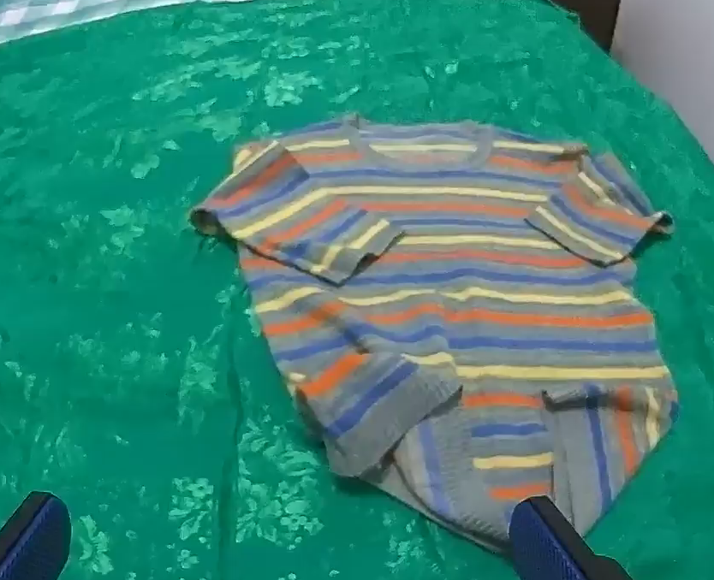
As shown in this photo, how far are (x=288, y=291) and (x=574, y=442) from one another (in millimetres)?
270

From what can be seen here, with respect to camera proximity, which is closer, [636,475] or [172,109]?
[636,475]

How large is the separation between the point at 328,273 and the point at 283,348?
0.09 metres

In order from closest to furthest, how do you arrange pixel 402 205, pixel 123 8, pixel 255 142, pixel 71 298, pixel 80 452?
pixel 80 452 → pixel 71 298 → pixel 402 205 → pixel 255 142 → pixel 123 8

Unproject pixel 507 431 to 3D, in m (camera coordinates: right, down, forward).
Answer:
(0.115, 0.103, 0.375)

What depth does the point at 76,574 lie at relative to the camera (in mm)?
282

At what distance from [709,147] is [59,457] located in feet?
6.33

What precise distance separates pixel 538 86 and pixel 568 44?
0.882 feet

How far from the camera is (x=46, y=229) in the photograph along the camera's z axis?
1.695 feet

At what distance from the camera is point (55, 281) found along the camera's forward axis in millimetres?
464

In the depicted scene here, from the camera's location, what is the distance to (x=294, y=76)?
0.77 metres

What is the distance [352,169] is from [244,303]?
0.21 meters

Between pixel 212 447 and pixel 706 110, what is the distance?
1.86m

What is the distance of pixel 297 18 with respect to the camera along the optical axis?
988mm

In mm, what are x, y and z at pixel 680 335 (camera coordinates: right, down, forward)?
(320, 35, 448)

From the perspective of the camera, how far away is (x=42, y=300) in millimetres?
446

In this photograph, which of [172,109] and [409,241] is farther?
[172,109]

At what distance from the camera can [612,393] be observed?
39.4 centimetres

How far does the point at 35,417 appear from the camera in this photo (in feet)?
1.19

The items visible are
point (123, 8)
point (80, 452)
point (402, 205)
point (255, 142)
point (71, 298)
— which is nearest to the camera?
point (80, 452)

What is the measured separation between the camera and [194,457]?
0.35 metres

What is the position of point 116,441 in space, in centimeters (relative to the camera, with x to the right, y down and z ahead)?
(-18.0, 11.3, 35.6)
